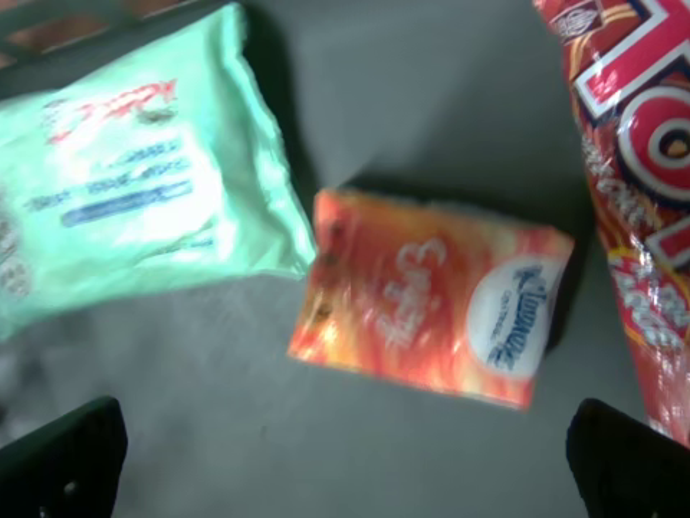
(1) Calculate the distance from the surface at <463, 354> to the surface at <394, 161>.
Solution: 6.2 cm.
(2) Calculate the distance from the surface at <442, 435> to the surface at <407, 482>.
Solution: 2.4 cm.
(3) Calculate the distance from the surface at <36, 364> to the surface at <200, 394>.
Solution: 7.1 cm.
